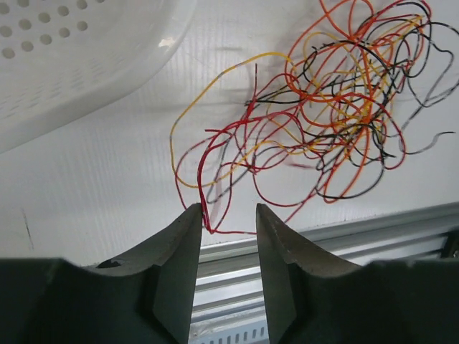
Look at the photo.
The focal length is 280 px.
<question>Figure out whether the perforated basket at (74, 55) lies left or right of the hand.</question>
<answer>left</answer>
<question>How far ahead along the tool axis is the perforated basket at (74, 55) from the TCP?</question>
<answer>about 9.8 centimeters</answer>
